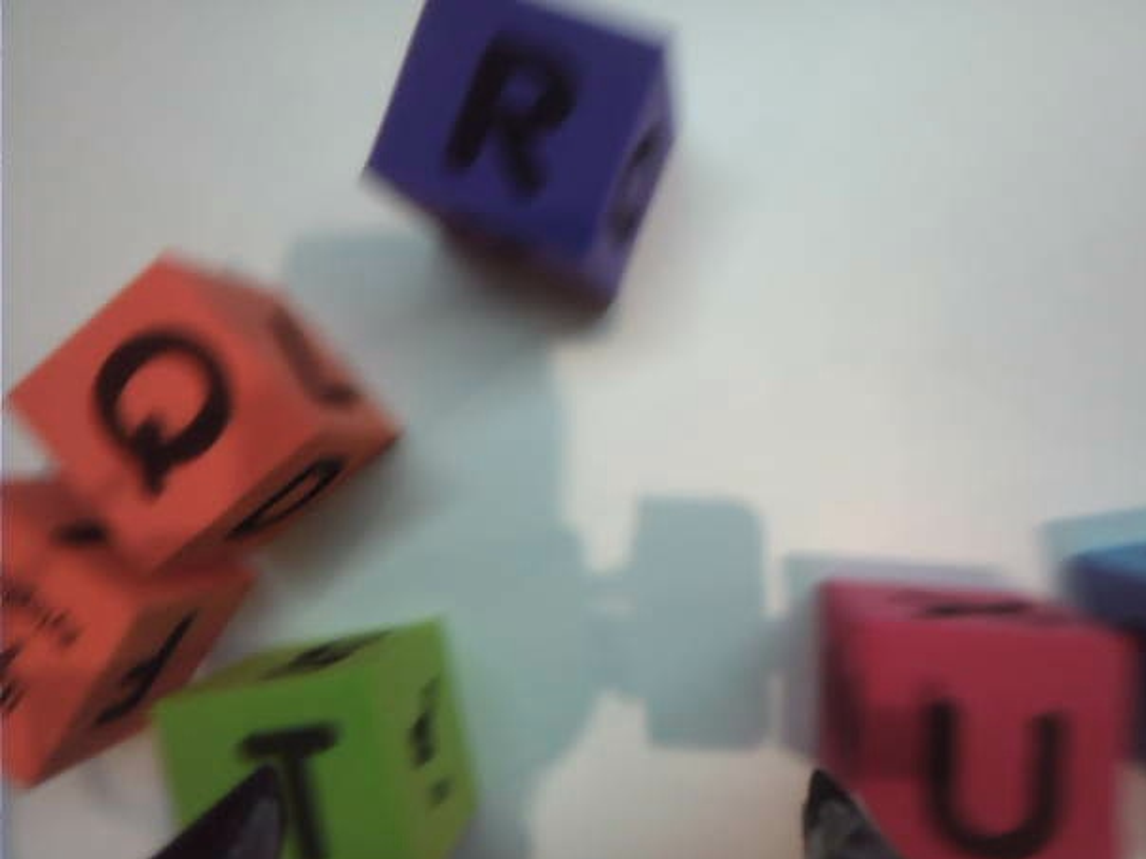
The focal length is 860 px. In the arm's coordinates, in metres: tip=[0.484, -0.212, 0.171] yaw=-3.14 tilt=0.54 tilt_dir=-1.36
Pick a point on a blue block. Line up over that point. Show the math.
Blue block: at (528, 127)
Where the gripper would land: (646, 617)
Offset right in the picture: about -0.022 m
Offset up in the picture: about 0.105 m
Picture right, in the arm's axes = (cos(yaw), sin(yaw)) = (cos(-3.14), sin(-3.14)) = (-1.000, -0.002)
Picture up, in the arm's axes = (-sin(yaw), cos(yaw)) = (0.002, -1.000)
Move = offset right * picture right + offset up * picture up = -0.022 * (-1.000, -0.002) + 0.105 * (0.002, -1.000) = (0.022, -0.105) m
Target = tip + move = (0.484, -0.212) + (0.022, -0.105) = (0.506, -0.317) m
Distance to move = sqrt(0.022^2 + (-0.105)^2) = 0.107 m
Lined up before the move (within 0.02 m)? 0.107 >= 0.02, so no
